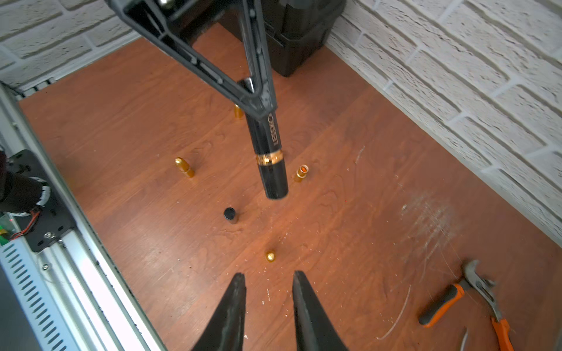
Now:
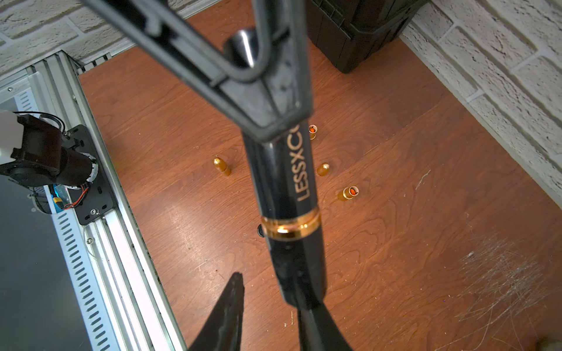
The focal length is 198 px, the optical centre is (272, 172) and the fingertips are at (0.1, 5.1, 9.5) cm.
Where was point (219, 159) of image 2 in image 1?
[181, 159]
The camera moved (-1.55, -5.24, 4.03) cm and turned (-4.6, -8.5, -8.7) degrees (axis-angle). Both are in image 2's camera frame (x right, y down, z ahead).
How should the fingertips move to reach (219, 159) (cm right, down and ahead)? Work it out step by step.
In image 1: (181, 159)
Lens distortion: small
Without the rotation = (181, 159) rotated by (4.6, 8.5, 8.7) degrees = (218, 133)
Disparity in y = 133 − 159 = -26 px
Pixels from centre = 133 − 172 = -39 px
Depth = (focal length × move down − pixels from centre × move ahead) / disparity = (198 × (-5.24) − (-39) × 4.03) / (-26) = (-1037.52 − (-157.17)) / (-26) = -880.35 / (-26) = 33.9 cm
Right of the camera = (x − centre x) × depth / focal length = (219 − 272) × 33.9 / 198 = -9.1 cm
Down from the camera = (y − centre y) × depth / focal length = (159 − 172) × 33.9 / 198 = -2.2 cm
Offset = (right, down, depth) − fingertips = (-9.1, -2.2, 33.9) − (0.1, 5.1, 9.5) = (-9.2, -7.3, 24.4) cm
Is that point where the fingertips would close? no
